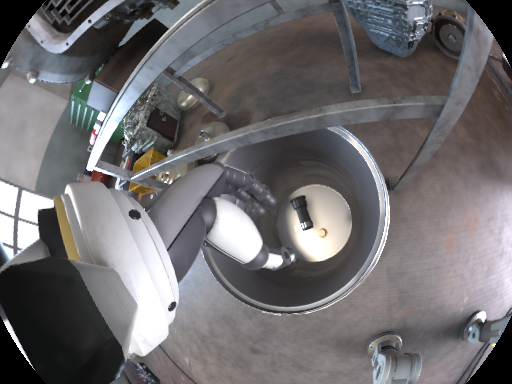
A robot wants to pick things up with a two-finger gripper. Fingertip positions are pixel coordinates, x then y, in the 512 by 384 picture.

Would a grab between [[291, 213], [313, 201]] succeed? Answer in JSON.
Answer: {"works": true}

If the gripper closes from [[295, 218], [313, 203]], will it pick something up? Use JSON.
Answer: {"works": true}

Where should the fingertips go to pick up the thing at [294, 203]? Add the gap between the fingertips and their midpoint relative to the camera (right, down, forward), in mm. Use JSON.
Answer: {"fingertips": [[295, 217], [313, 211]], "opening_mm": 50, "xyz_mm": [126, 59, 433]}

